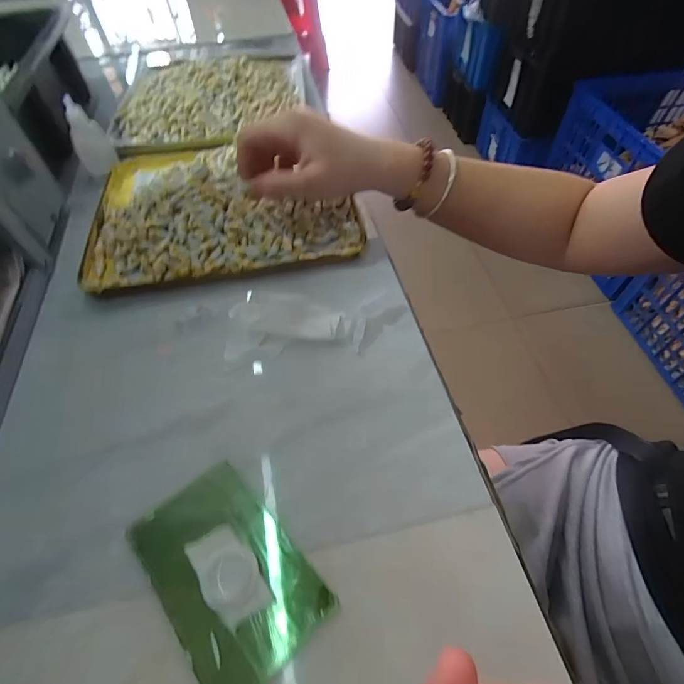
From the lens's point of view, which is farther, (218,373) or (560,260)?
(560,260)

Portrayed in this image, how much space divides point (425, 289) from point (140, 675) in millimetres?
1200

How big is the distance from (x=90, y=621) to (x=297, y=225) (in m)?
0.311

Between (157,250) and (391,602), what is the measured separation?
31.2 cm

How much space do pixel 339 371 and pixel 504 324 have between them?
3.804ft

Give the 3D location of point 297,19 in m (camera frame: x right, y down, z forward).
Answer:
(-0.250, -1.802, 2.131)

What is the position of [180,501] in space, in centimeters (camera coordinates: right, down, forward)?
(-9.3, 9.1, 21.9)

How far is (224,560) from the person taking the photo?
196 millimetres

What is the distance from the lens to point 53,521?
0.728 feet

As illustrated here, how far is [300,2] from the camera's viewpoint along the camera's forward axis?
2107 mm

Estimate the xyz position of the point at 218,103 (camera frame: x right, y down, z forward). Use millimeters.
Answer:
(-155, -299, 479)

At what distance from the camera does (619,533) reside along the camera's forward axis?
30.8 cm

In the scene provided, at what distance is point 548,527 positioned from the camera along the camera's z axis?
0.346 m

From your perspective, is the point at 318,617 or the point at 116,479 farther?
the point at 116,479

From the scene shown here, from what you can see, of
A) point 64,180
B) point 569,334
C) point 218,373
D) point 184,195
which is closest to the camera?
point 218,373

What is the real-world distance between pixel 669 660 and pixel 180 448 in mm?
355

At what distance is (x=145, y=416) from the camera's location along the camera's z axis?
25.8 cm

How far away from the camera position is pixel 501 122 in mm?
1519

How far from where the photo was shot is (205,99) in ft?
1.571

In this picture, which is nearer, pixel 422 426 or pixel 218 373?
pixel 422 426

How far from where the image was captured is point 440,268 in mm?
1236

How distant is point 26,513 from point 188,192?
0.275 metres

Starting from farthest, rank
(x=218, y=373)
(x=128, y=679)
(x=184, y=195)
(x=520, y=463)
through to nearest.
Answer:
(x=520, y=463)
(x=184, y=195)
(x=218, y=373)
(x=128, y=679)
